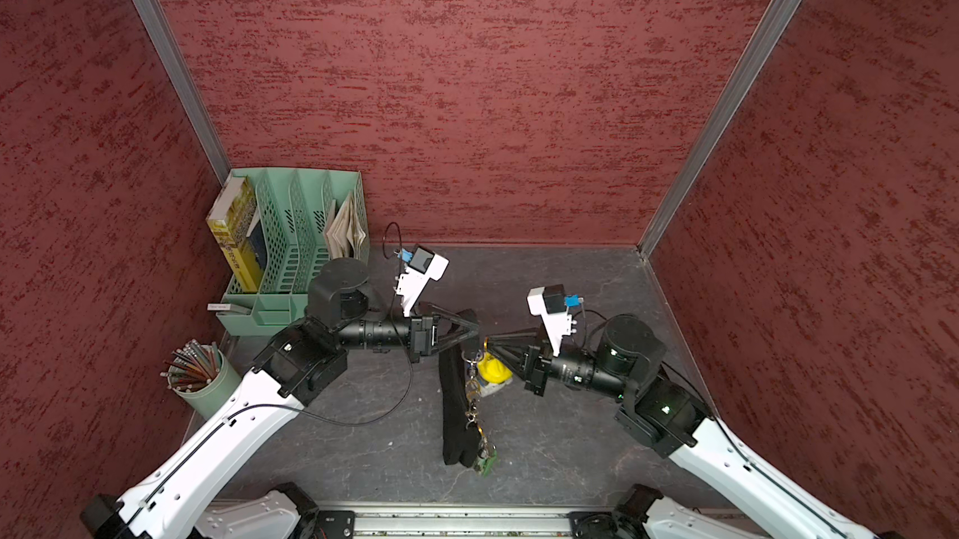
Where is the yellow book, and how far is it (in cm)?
(228, 220), 92.2 cm
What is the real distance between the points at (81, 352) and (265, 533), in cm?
40.9
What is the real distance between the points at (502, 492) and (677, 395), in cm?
43.9
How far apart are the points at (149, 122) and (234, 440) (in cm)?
69.9
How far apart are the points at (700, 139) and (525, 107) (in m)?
0.439
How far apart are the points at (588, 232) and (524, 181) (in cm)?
29.7
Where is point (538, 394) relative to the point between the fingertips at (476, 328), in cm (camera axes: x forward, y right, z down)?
-1.0, 8.5, 8.9
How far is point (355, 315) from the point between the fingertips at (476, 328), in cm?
17.4
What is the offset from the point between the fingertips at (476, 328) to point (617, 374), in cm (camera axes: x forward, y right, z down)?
-5.7, 17.2, 5.1
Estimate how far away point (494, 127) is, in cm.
96.5
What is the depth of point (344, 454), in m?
0.852
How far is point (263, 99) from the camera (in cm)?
92.1
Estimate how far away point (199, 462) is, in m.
0.409
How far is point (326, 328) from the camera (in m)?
0.480
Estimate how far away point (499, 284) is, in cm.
115.0
